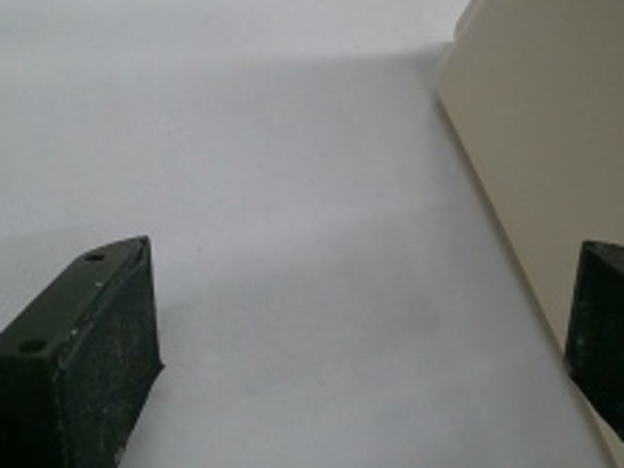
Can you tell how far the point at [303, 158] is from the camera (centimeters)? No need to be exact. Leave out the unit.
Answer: 16
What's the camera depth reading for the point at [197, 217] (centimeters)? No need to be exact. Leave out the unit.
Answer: 15
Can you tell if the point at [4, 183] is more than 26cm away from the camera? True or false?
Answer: false
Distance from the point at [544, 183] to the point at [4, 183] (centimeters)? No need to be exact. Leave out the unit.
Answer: 13
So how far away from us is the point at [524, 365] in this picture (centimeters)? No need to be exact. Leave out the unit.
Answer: 15
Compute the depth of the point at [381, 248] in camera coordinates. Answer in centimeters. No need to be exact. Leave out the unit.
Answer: 16
